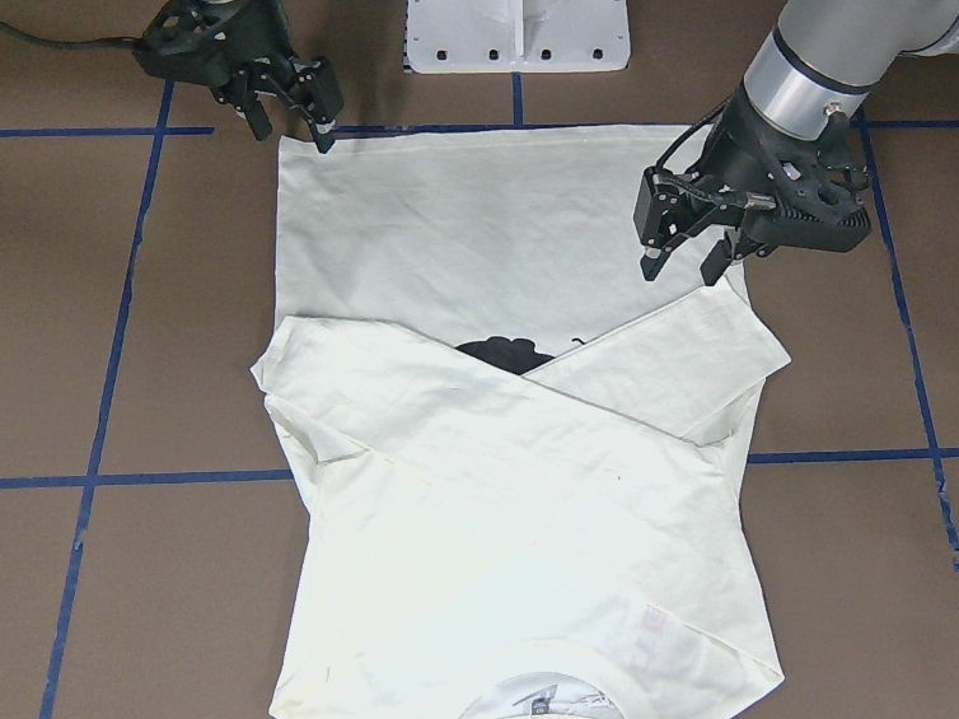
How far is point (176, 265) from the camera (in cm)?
90.9
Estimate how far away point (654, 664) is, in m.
0.759
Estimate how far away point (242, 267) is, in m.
0.913
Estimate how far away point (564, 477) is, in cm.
82.6
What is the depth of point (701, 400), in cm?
86.9
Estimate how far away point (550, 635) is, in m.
0.769
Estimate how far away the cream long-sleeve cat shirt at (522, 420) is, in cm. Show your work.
True span ≈ 61.2 cm
Endpoints: (512, 126), (533, 715)
Apparent span = √((533 - 512)² + (715 - 126)²) = 589 px
Focal length ≈ 880 px
Distance = focal length · true span / apparent span = 880 · 61.2 / 589 = 91.4 cm
